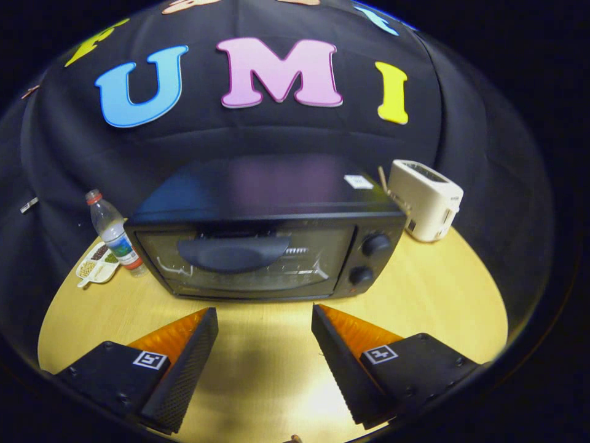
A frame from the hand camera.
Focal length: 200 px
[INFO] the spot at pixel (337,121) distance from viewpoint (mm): 556
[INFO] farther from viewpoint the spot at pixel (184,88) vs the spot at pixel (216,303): spot at pixel (184,88)
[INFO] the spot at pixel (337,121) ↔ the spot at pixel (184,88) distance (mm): 489
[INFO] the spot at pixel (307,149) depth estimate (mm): 601
